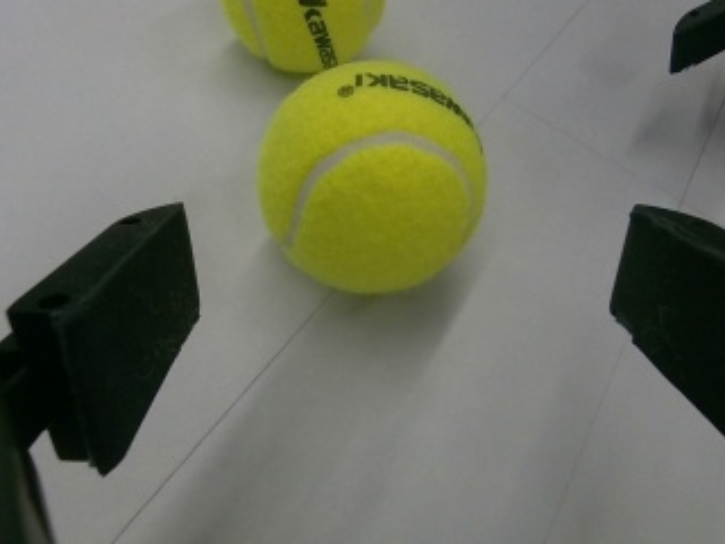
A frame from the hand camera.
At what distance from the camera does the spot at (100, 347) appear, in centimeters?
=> 6.7
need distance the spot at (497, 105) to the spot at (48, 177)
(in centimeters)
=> 18.5
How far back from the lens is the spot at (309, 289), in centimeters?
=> 16.0
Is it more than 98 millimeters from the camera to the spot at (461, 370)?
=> Yes.
